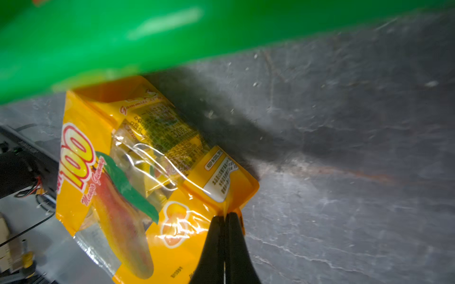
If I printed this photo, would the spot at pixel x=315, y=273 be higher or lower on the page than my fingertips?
Lower
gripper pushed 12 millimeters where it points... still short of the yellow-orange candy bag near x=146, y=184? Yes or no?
Yes
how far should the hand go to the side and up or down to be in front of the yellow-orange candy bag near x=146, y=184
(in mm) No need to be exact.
left: 56 and up: 10
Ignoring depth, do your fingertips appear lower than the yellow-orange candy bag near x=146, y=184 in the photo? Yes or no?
Yes
